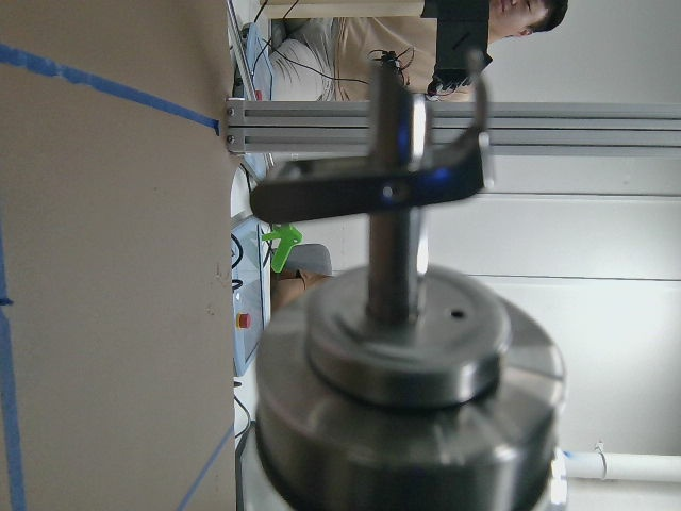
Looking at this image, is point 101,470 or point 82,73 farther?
point 101,470

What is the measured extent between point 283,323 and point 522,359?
3.11 inches

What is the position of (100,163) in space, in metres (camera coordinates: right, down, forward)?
(-0.168, -0.063, 0.344)

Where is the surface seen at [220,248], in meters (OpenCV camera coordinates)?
(-0.151, -0.007, 0.615)

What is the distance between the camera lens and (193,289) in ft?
1.717

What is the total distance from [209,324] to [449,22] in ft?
3.132

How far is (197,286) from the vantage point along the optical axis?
0.538 meters

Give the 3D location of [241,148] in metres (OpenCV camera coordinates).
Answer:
(-0.124, -0.130, 0.606)

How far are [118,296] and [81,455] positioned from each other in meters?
0.112

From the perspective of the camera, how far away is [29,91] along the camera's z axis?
0.892 feet

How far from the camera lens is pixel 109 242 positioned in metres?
0.357

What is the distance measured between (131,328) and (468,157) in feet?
1.104

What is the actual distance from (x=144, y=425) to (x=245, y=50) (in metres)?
0.779

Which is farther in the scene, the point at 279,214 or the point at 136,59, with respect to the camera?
the point at 136,59

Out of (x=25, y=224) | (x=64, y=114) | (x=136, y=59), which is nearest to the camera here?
(x=25, y=224)

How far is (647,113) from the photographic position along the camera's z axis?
564mm

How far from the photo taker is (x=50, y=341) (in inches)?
11.62

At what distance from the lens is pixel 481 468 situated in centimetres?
12.3

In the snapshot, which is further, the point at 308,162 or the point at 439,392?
the point at 308,162

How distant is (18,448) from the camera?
0.885 ft

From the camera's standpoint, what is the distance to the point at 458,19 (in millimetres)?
1159

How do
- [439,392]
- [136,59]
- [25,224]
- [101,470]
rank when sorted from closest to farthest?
1. [439,392]
2. [25,224]
3. [101,470]
4. [136,59]

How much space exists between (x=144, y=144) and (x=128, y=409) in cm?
21.5
